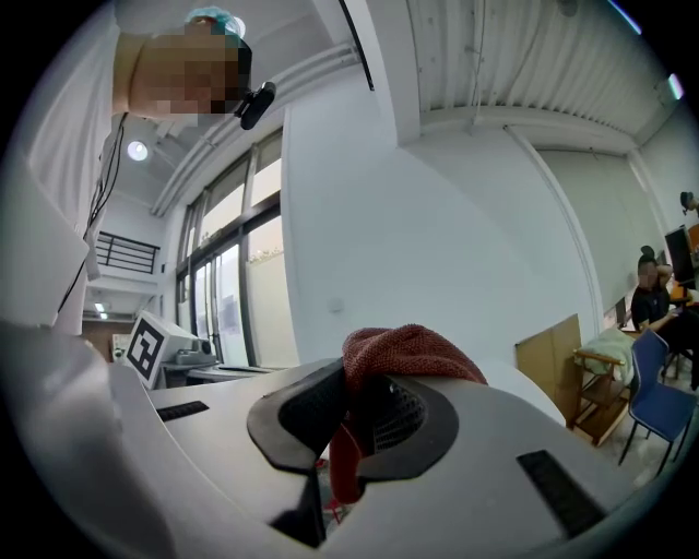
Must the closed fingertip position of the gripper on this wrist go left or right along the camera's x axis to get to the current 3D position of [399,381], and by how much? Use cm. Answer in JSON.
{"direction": "right", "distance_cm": 2.9}

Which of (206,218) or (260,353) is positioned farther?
(206,218)

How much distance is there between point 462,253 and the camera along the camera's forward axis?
0.887 metres

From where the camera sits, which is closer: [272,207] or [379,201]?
[379,201]

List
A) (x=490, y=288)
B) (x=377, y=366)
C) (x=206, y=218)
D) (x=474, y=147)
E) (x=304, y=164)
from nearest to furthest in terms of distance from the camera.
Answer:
(x=377, y=366) < (x=490, y=288) < (x=474, y=147) < (x=304, y=164) < (x=206, y=218)

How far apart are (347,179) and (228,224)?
6.119 feet

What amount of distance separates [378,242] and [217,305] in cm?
225.5

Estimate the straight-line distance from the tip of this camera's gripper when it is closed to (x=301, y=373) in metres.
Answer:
0.036

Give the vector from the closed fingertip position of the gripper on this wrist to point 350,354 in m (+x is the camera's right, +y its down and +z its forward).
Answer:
(0.003, -0.006, -0.011)

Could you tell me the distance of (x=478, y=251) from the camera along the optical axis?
857 mm

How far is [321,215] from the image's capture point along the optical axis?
3.941 feet

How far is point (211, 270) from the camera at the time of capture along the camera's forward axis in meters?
1.993

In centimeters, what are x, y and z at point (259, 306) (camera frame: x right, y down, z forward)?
(-105.8, 32.0, 164.5)

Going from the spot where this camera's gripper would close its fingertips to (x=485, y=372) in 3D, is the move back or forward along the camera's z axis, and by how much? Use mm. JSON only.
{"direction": "forward", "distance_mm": 449}

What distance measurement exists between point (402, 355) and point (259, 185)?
277.7 cm

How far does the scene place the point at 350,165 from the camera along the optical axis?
1.200m

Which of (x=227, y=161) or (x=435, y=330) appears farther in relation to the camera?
(x=227, y=161)

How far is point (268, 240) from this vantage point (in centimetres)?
176.0

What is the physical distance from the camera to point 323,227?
1179 mm

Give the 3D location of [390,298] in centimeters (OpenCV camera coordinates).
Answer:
(20.7, 13.0, 97.8)

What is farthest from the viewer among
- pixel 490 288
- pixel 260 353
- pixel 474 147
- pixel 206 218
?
pixel 206 218

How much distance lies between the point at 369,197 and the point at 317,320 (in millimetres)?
941

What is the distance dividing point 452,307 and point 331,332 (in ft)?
2.513

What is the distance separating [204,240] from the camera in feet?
6.779

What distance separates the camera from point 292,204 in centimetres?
131.2

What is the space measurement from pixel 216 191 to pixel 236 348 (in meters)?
3.077

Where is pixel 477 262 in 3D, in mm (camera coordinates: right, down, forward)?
(722, -86, 852)
